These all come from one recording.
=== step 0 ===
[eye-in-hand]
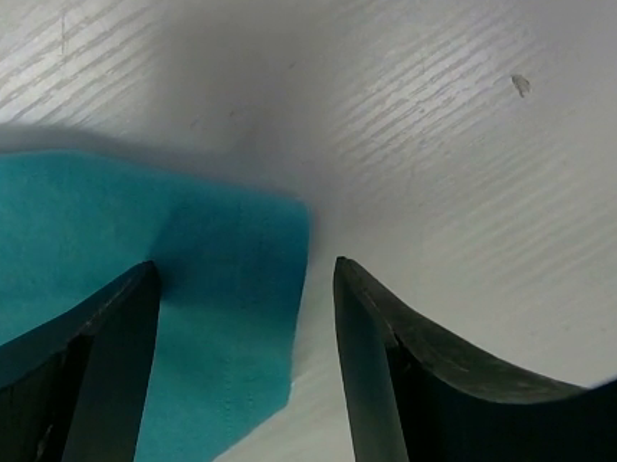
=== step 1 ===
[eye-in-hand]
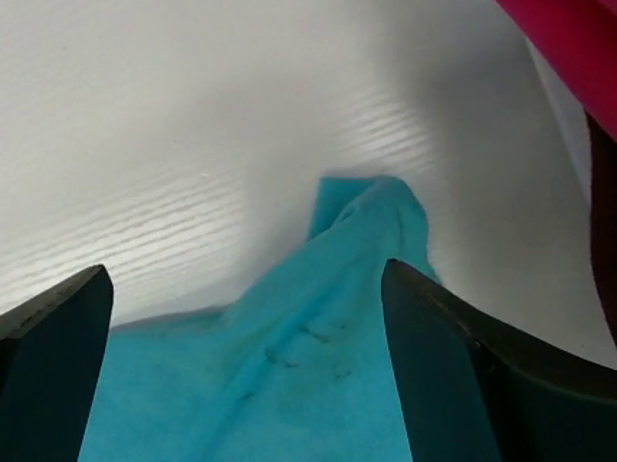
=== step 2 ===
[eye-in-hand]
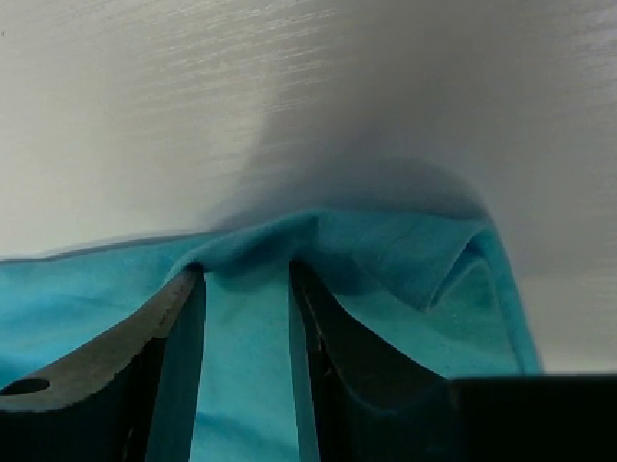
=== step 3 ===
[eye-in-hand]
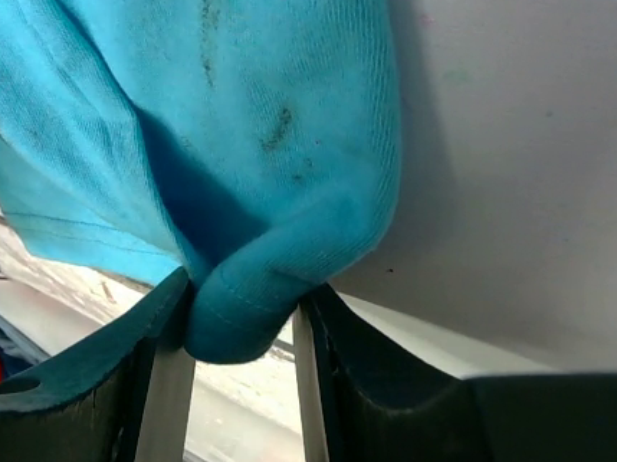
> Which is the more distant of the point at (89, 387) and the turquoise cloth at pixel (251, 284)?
the turquoise cloth at pixel (251, 284)
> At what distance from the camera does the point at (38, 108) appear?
around 5.0 inches
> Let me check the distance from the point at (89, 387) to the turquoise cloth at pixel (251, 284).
around 2.2 inches
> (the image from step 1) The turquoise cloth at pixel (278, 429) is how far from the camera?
around 10.6 inches
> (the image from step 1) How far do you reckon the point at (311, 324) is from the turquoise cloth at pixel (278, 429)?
around 2.3 inches
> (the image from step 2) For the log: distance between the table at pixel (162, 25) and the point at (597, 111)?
around 3.4 inches
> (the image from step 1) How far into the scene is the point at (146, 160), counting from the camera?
around 10.2 inches
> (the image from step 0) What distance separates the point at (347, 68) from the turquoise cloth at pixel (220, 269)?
around 2.5 inches
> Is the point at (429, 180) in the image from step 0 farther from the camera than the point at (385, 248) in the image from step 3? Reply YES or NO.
YES
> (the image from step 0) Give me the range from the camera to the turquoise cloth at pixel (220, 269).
around 6.3 inches
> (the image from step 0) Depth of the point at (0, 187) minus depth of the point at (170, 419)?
around -1.6 inches
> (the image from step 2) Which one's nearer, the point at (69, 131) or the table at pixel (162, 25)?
the table at pixel (162, 25)
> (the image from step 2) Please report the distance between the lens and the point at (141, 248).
around 6.4 inches
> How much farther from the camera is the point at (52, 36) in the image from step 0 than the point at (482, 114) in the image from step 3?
1.8 inches
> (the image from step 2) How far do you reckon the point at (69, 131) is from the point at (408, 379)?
around 4.3 inches
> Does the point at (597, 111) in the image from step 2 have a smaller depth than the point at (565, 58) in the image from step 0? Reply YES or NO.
YES
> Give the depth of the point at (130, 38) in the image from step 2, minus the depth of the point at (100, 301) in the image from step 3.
-7.3 inches
